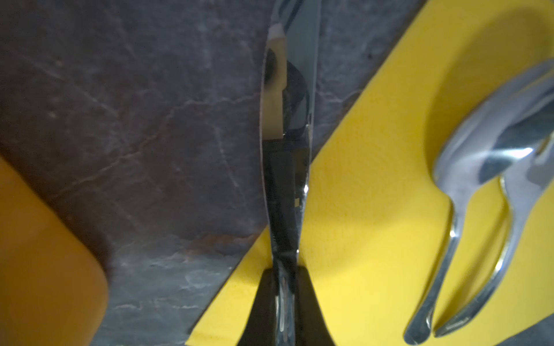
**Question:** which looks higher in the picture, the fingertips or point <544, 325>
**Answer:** The fingertips

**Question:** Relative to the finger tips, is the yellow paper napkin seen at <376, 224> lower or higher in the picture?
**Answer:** Higher

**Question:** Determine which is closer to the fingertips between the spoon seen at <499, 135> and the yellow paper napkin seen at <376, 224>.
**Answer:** The yellow paper napkin

